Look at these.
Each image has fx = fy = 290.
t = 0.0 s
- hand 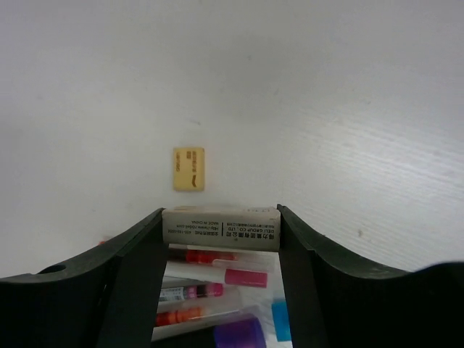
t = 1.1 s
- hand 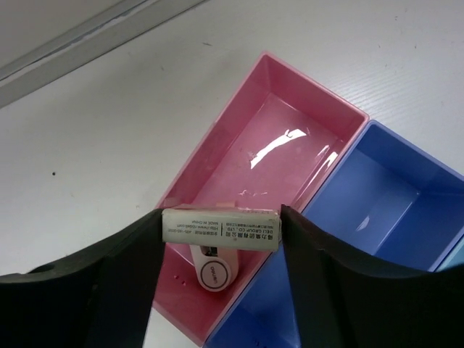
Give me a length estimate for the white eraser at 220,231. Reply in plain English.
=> Lengthwise, the white eraser at 220,231 comes in at around 5.5 cm.
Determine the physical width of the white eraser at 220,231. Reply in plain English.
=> In reality, the white eraser at 220,231 is 1.7 cm wide.
